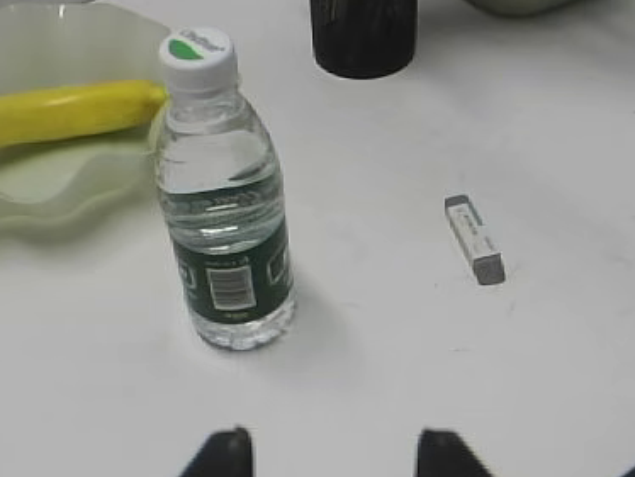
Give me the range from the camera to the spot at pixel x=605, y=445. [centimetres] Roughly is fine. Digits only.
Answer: 39
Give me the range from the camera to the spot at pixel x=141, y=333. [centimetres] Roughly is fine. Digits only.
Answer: 46
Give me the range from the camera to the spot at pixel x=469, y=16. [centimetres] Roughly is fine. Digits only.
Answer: 67
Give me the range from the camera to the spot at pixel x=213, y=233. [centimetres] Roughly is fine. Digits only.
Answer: 38
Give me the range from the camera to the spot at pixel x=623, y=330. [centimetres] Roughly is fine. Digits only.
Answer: 44
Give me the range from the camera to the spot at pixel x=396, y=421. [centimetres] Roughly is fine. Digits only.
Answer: 41
